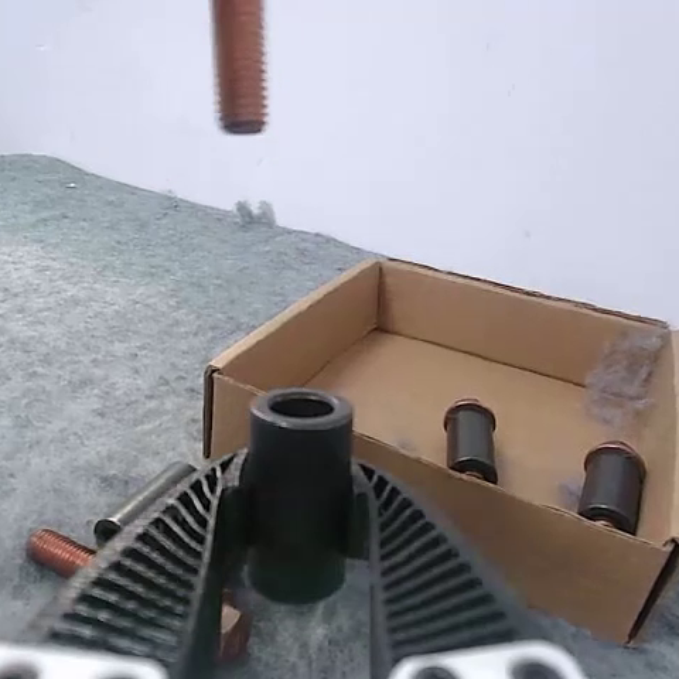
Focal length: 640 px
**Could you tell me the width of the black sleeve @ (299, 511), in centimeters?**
~2.0 centimeters

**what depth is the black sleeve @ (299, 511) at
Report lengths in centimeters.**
~11.3 centimeters

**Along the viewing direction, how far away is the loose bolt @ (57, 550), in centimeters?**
~19.6 centimeters

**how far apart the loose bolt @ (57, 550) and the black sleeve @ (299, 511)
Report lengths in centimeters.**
~11.8 centimeters

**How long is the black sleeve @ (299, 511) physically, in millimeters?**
~40 millimeters

